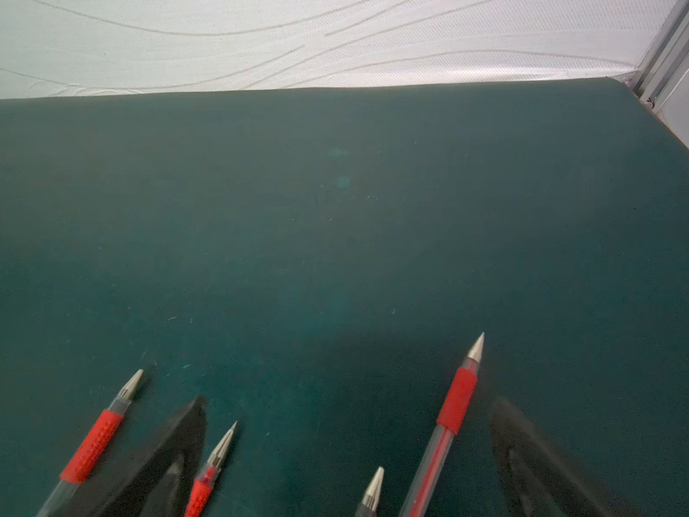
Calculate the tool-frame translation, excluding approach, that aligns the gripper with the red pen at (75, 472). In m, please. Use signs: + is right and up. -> [-0.135, -0.070]
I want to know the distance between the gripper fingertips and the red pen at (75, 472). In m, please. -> 0.153
